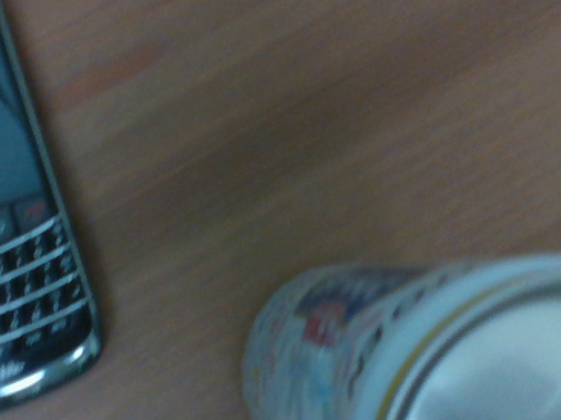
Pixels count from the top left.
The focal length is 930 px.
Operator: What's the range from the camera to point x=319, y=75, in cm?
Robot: 31 cm.
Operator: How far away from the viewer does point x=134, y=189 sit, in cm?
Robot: 30 cm.
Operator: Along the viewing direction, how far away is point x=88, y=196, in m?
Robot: 0.30 m.
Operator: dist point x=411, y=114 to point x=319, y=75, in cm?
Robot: 3 cm.
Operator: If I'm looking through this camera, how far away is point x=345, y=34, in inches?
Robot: 12 in.
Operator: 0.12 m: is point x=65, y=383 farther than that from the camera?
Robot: Yes.
